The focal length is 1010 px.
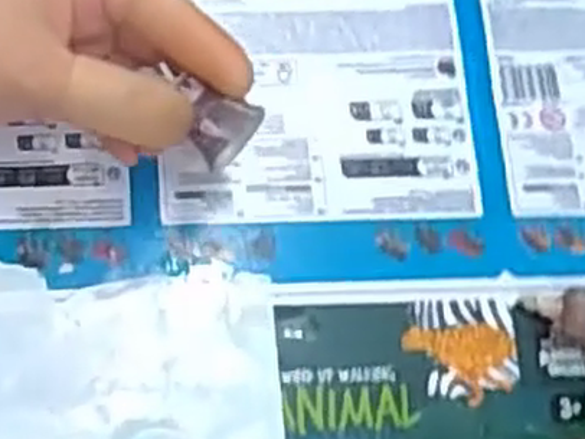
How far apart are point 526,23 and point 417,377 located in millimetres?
170

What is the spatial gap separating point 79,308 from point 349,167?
128 millimetres

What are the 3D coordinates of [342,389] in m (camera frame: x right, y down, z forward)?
(0.019, 0.067, 0.407)

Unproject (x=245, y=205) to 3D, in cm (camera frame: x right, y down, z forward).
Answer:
(-2.0, -0.6, 42.2)

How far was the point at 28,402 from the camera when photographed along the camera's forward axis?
0.376m

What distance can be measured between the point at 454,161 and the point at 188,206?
0.115 metres

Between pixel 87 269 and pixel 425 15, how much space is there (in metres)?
0.190

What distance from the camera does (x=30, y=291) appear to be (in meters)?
0.393

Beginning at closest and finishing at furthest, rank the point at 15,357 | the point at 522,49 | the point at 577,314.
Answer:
the point at 15,357, the point at 577,314, the point at 522,49

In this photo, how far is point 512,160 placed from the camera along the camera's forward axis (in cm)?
45.3

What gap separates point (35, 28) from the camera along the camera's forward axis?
345 mm

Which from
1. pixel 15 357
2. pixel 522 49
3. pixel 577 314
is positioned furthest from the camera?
pixel 522 49

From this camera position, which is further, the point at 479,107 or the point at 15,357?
the point at 479,107

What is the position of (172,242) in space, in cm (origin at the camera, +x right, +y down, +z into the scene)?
(-4.9, 0.9, 41.1)

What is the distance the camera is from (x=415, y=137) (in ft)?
1.465

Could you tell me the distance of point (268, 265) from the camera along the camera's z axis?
0.416 meters

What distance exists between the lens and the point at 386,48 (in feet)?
1.508

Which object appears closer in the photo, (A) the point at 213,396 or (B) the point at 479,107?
(A) the point at 213,396

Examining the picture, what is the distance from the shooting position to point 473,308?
16.84 inches

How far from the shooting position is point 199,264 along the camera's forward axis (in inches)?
16.17

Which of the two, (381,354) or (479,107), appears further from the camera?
(479,107)

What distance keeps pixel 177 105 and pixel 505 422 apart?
7.14 inches
